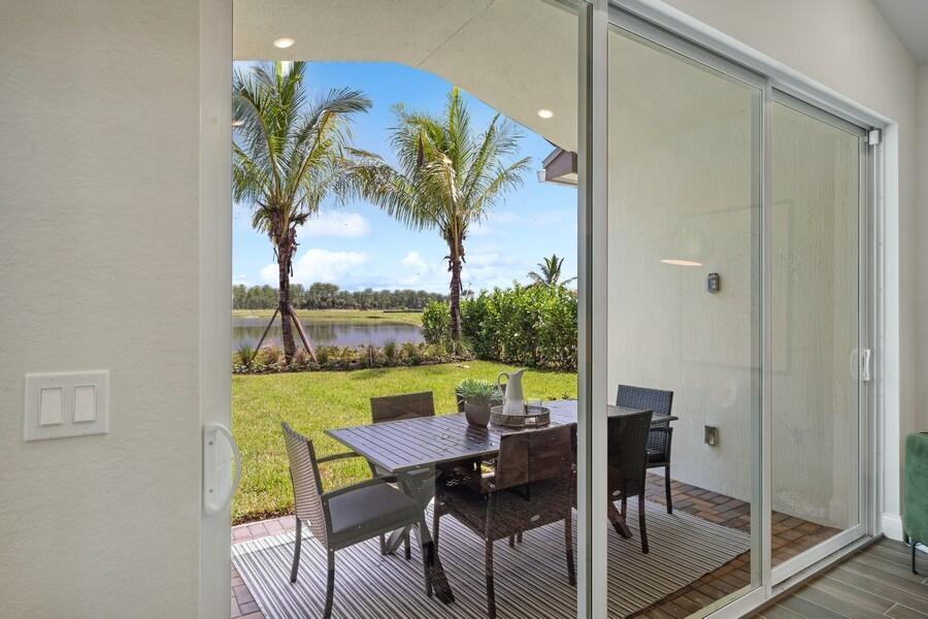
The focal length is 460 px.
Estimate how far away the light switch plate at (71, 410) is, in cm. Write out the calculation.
Endpoints: (24, 406), (109, 406)
Physical size ~ 15.3 cm
Apparent size = 109 - 24 = 85 px
Depth = focal length * physical size / apparent size = 460 * 15.3 / 85 = 82.8 cm
